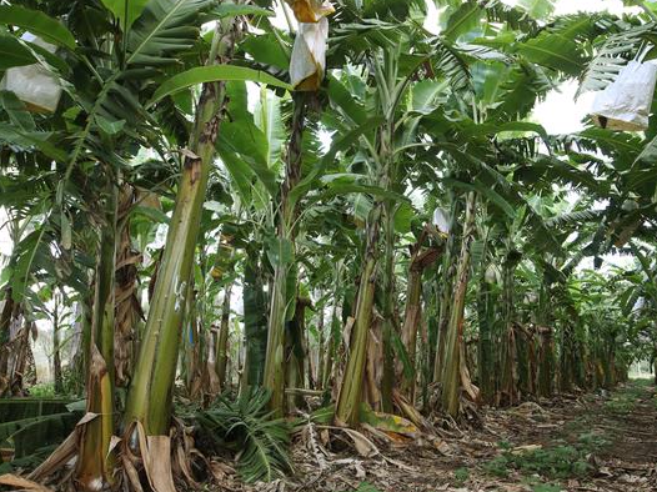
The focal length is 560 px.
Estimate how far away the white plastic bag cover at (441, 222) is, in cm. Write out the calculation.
Edge pixels: (441, 207), (441, 233)
Physical size ~ 28.3 cm
Size in the image = 233 - 207 = 26 px
Distance = focal length * physical size / size in the image = 560 * 28.3 / 26 = 609.5 cm
